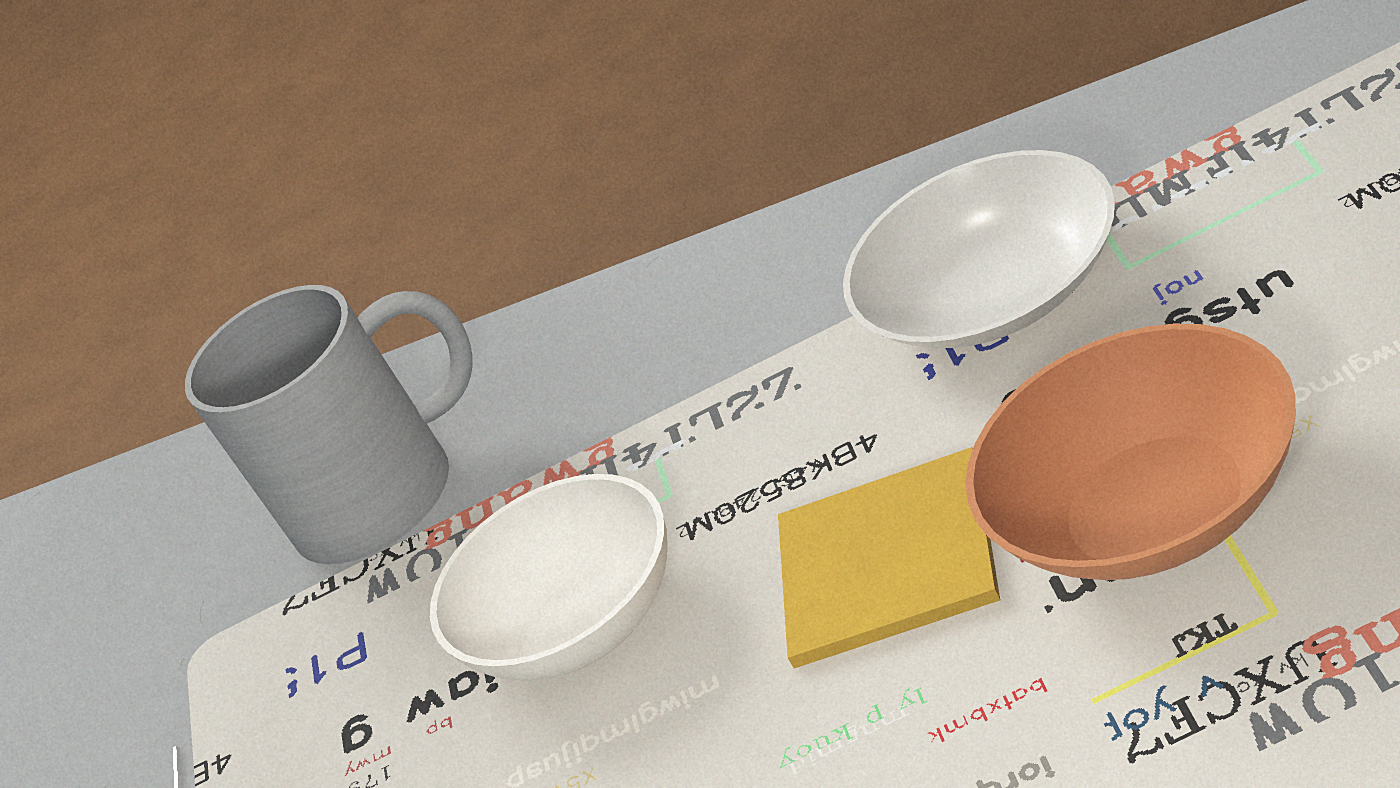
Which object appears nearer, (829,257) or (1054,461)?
(1054,461)

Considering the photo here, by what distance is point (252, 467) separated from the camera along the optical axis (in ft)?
3.689

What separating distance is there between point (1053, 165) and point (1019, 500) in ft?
0.636

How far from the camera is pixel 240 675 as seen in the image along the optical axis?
1.120 meters

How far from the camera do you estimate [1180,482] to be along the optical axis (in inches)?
37.84

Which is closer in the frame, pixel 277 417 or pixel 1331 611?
pixel 1331 611

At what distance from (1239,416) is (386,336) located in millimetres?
1762

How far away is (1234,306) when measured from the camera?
102.7 centimetres

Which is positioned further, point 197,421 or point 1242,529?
point 197,421

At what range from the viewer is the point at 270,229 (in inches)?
114.76

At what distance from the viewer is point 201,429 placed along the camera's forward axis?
128.4cm

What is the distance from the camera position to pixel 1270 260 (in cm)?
103.9

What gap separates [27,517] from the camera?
50.82 inches

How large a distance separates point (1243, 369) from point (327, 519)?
0.402 meters

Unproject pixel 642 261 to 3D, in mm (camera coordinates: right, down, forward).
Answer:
(-27, -61, 1230)

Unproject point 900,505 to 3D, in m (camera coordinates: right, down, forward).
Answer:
(0.077, 0.043, 1.013)

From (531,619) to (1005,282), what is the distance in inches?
9.39
